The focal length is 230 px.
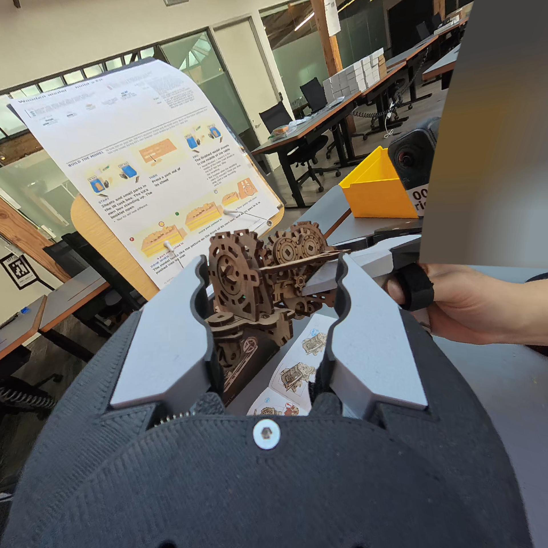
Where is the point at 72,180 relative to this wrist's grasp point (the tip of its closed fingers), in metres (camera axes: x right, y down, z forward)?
(-0.309, -0.129, 0.200)

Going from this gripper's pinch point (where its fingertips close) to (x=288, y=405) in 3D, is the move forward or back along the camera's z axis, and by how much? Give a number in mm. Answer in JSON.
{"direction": "forward", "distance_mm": 165}

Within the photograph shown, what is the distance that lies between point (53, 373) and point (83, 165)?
9.994ft

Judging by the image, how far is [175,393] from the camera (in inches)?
2.51

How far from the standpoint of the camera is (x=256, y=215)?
0.480m

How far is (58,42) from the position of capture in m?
2.685

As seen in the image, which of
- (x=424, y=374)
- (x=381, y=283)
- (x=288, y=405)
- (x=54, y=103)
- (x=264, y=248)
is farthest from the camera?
(x=54, y=103)

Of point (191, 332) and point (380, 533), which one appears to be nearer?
point (380, 533)

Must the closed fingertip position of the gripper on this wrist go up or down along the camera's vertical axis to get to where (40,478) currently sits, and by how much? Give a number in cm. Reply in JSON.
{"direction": "down", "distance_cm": 5.6}

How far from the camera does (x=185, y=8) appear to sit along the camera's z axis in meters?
3.432

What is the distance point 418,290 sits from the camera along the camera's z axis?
0.532 ft

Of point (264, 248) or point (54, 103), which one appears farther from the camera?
point (54, 103)

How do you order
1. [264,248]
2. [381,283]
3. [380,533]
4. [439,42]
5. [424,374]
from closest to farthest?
[380,533], [424,374], [264,248], [381,283], [439,42]

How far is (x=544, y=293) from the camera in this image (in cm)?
18.3

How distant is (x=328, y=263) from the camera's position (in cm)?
15.5

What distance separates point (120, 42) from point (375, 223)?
14.591ft

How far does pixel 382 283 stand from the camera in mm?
168

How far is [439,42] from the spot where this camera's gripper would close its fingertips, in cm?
643.9

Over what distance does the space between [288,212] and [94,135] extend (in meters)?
2.653

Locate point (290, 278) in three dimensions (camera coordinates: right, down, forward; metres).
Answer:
(0.010, 0.003, 0.144)

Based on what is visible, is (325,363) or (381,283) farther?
(381,283)

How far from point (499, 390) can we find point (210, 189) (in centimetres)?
50.3

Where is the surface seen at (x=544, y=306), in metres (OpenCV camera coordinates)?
(0.211, 0.026, 0.179)

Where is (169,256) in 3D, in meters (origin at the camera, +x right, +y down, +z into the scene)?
(-0.186, -0.031, 0.407)

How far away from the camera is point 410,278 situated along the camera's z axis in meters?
0.164

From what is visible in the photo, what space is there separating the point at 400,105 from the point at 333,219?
433.1 centimetres

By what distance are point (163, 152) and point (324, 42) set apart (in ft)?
16.013
